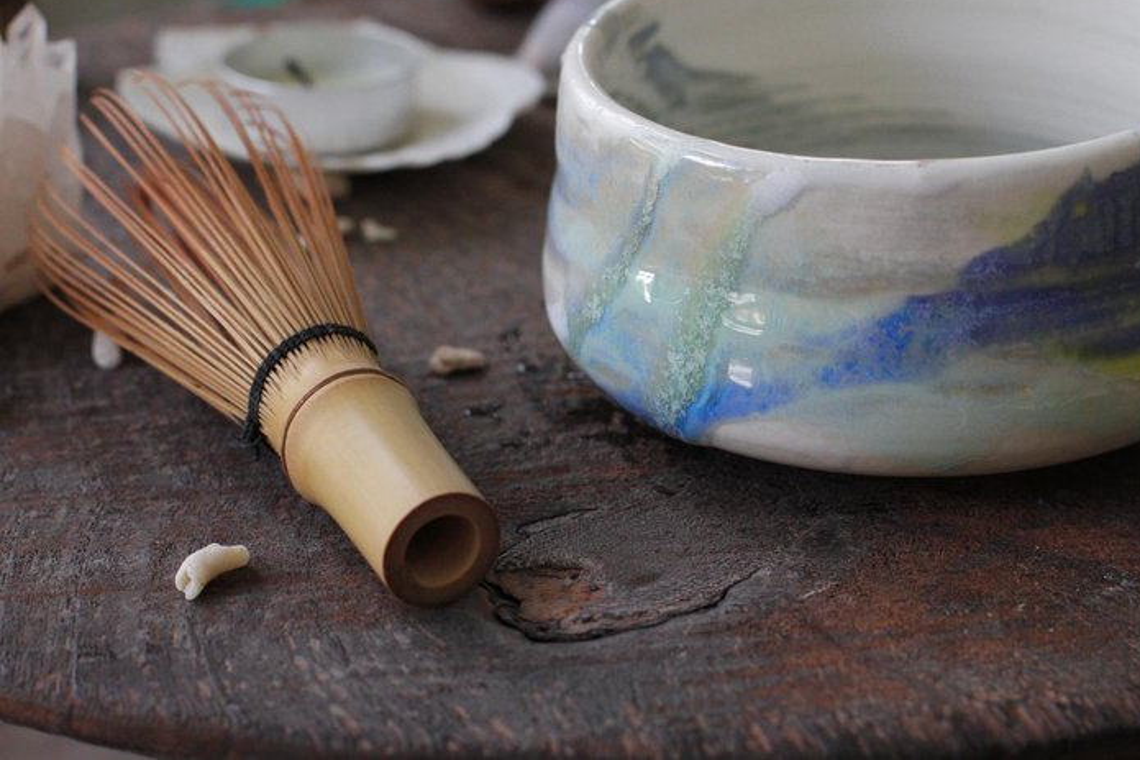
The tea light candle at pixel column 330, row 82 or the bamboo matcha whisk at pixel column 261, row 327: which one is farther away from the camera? tea light candle
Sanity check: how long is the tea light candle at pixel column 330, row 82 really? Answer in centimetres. 4.4
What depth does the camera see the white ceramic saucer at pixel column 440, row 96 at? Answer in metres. 0.574
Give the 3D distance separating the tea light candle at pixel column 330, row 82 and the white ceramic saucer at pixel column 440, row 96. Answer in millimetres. 26
